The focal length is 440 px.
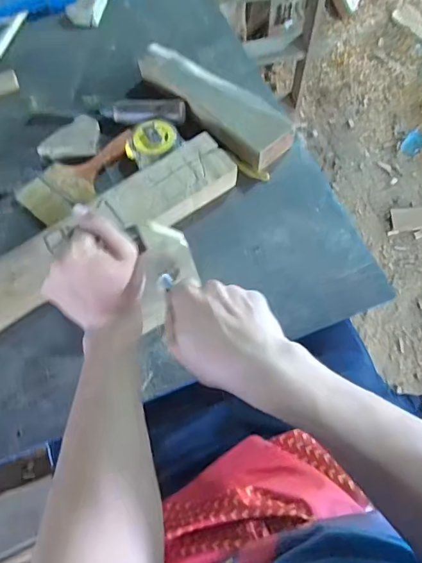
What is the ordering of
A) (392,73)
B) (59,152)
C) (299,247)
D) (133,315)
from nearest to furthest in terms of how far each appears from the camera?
(133,315), (299,247), (59,152), (392,73)

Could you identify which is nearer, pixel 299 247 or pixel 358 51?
pixel 299 247

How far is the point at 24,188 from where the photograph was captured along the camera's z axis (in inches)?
22.63

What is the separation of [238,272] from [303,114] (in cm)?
121.7

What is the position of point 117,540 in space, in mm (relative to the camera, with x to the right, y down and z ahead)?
(-62, 172, 292)

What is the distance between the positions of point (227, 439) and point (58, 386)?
0.635ft

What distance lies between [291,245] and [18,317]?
0.331 metres

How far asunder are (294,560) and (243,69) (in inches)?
23.81

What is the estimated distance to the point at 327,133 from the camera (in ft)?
5.116

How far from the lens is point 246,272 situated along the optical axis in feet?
1.761

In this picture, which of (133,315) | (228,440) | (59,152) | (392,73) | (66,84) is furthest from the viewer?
(392,73)

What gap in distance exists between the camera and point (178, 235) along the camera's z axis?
0.456 m

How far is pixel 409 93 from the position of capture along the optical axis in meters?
1.628

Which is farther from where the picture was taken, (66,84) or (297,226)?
(66,84)

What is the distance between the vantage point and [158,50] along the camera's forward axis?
623 mm

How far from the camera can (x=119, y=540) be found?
29.3cm

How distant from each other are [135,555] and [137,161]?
1.457 feet

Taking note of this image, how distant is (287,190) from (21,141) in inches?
14.95

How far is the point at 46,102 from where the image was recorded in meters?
0.648

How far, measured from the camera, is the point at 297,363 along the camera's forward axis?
0.315 metres

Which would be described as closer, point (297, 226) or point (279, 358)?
point (279, 358)

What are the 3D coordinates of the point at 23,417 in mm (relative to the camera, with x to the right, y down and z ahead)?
(-201, 145, 472)

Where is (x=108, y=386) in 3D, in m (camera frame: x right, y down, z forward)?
(-0.086, 0.089, 0.371)
